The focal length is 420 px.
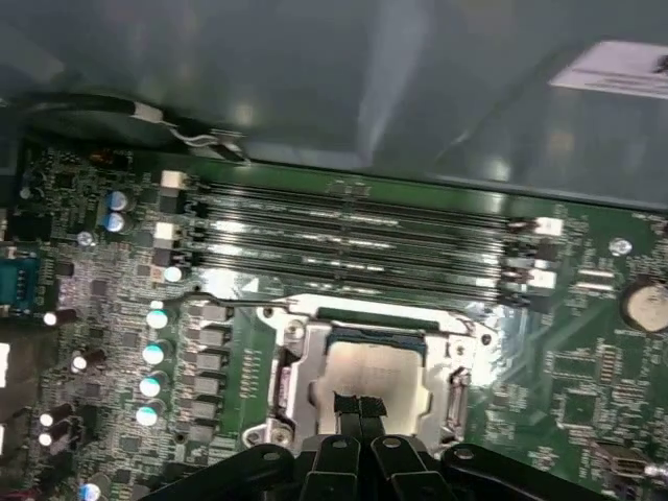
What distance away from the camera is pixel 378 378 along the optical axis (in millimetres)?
173

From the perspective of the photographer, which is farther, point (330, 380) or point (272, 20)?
point (330, 380)

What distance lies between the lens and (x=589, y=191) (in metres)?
0.162

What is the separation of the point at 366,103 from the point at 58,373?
6.96 inches

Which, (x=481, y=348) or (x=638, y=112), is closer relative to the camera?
(x=638, y=112)

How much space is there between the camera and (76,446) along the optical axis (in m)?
0.172

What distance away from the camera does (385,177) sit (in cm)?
17.9

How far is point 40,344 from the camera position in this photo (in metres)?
0.170

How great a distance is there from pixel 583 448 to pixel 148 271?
0.207m

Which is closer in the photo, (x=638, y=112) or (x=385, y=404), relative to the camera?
(x=638, y=112)

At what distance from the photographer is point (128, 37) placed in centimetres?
8.7

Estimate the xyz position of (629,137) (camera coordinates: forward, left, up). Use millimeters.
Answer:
(97, -71, 28)

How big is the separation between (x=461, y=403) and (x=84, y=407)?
0.165 m

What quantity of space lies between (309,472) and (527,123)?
0.097 metres

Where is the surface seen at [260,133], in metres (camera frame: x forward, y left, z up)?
(0.149, 0.026, 0.045)

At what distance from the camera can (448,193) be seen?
6.96 inches

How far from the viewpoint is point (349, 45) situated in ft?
0.252

